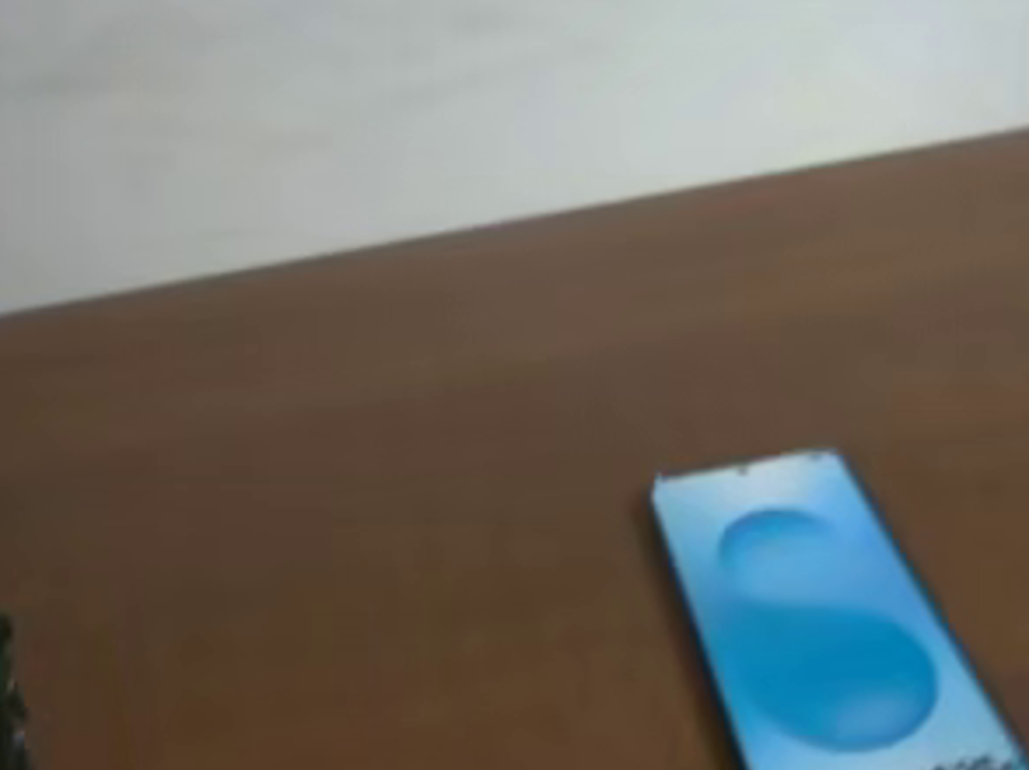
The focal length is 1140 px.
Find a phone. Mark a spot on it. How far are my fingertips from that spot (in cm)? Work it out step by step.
Where the fingertips would meet: at (547, 706), depth ≈ 9.5 cm
Phone: at (887, 768), depth ≈ 31.1 cm
Forward = object depth - fingertip depth = 31.1 - 9.5 = 21.6 cm
Right of the fingertips ≈ 9.1 cm
Down from the fingertips ≈ 9.4 cm
Distance = √(forward² + right² + down²) = √(21.6² + 9.1² + 9.4²) = 25.3 cm
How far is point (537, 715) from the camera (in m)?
0.347
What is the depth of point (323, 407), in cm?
50.1
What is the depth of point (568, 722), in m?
0.343
